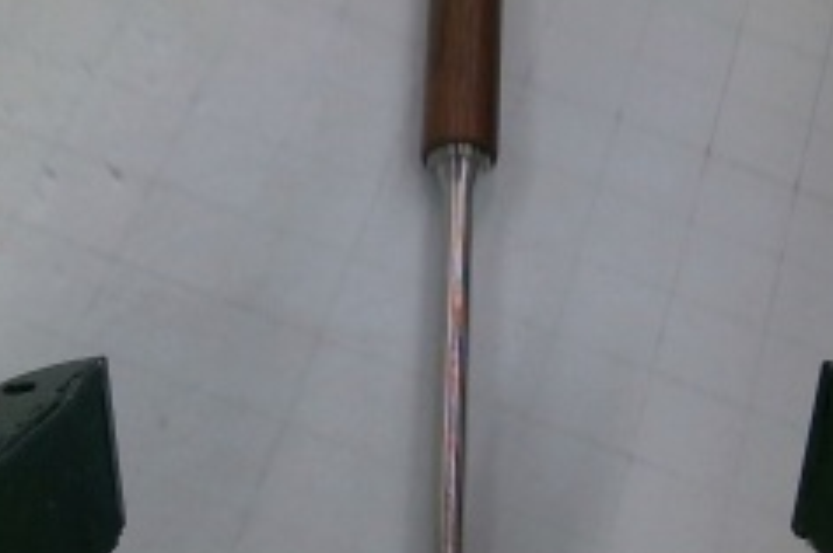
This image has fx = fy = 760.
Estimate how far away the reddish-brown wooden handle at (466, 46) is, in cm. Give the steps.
True span ≈ 1.6 cm
Edge pixels: (430, 45), (500, 47)
Span in pixels = √((500 − 430)² + (47 − 45)²) = 70 px
Distance from the camera = focal length × true span / span in pixels = 760 × 1.6 / 70 = 17.4 cm
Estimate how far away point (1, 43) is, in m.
0.176
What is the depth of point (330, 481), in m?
0.158
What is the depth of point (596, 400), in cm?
16.8
